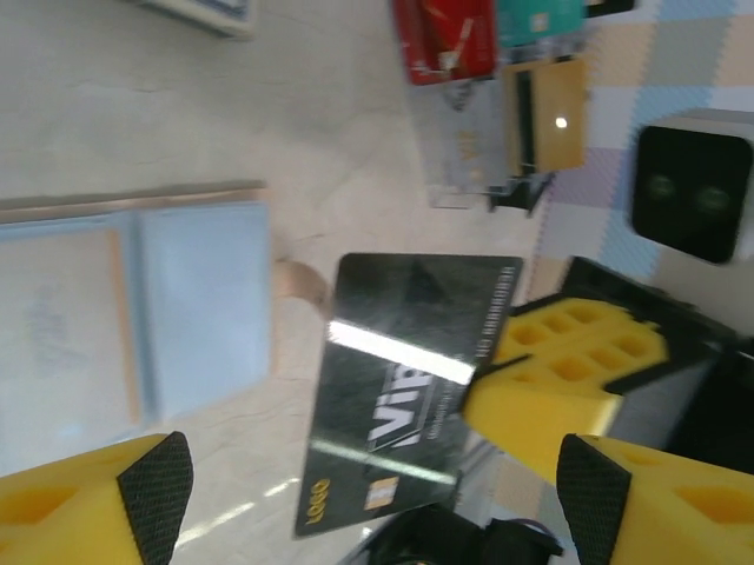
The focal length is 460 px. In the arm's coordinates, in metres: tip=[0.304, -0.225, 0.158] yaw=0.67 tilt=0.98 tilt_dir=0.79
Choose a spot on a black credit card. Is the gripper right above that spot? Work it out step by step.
Black credit card: at (412, 390)
Going straight down, the gripper lands at: (63, 315)
Gap right in the picture ~ 0.031 m
Gap up in the picture ~ -0.004 m
Picture right, in the arm's axes = (cos(yaw), sin(yaw)) = (cos(0.67), sin(0.67)) = (0.784, 0.621)
Picture up, in the arm's axes = (-sin(yaw), cos(yaw)) = (-0.621, 0.784)
Move = gap right * picture right + gap up * picture up = 0.031 * (0.784, 0.621) + (-0.004) * (-0.621, 0.784) = (0.027, 0.016) m
Target = tip + move = (0.304, -0.225) + (0.027, 0.016) = (0.331, -0.209) m
Distance to move = sqrt(0.027**2 + 0.016**2) = 0.031 m
Lined up (within 0.02 m)? 0.031 >= 0.02, so no
